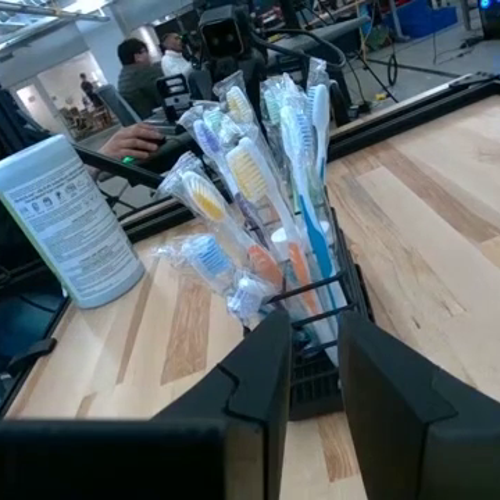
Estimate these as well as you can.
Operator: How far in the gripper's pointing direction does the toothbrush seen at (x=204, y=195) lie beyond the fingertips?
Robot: 13.1 cm.
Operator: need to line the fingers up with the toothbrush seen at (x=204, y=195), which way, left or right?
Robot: Left.
